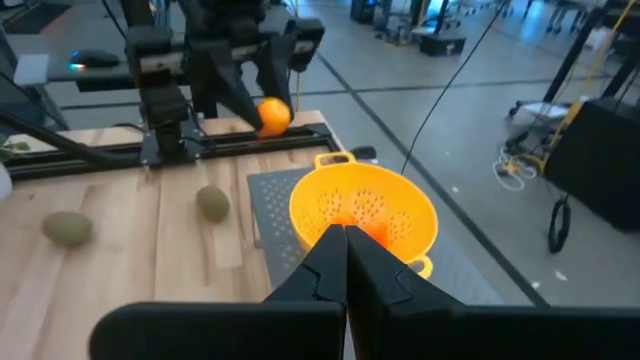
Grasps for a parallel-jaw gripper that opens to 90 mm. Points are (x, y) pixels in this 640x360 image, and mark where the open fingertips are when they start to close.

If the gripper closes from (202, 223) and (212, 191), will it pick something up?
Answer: Yes

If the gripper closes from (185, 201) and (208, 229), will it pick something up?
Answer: No

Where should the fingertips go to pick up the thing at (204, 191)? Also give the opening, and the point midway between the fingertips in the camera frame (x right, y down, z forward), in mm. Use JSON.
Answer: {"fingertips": [[192, 210], [234, 203]], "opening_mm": 77, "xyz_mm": [-194, 48, 610]}

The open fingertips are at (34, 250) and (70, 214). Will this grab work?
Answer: Yes

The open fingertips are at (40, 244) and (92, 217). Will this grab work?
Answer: Yes

